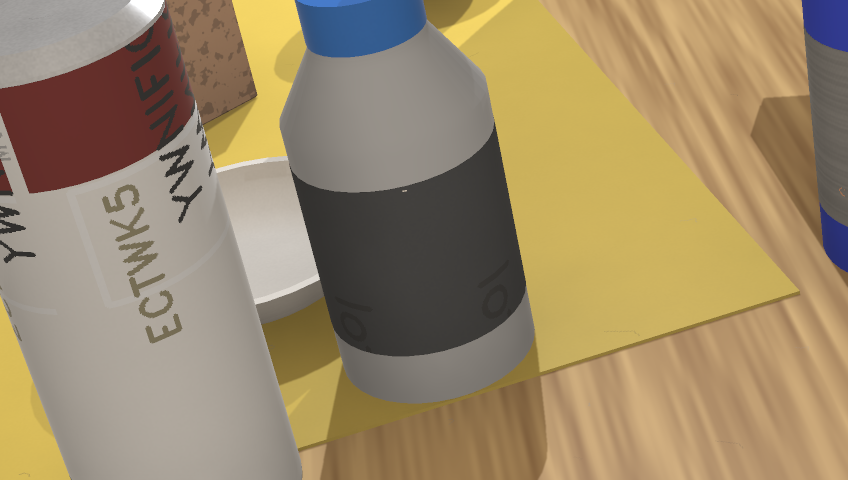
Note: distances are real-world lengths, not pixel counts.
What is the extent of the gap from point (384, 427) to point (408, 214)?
0.195 feet

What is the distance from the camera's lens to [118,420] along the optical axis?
37.1 cm

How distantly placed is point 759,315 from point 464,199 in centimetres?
8.8

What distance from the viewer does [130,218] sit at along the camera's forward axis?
349 mm

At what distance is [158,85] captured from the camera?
13.62 inches

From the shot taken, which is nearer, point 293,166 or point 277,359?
point 293,166

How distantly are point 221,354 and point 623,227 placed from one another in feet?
0.52

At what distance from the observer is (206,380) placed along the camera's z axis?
37.3 cm

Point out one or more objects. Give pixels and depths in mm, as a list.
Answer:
- bottle [405,202]: 406 mm

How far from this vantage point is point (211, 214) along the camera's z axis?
0.37m

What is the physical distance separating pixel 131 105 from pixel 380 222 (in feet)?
0.28

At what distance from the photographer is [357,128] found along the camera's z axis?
399 mm

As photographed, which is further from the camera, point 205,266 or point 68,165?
point 205,266

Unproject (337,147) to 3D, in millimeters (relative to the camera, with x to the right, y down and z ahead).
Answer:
(-20, -22, 401)

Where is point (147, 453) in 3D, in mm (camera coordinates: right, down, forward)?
(-61, 47, 376)

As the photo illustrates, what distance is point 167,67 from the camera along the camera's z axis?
1.144ft

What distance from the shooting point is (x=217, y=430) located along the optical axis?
0.38 meters

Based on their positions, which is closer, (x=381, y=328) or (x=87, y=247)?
(x=87, y=247)
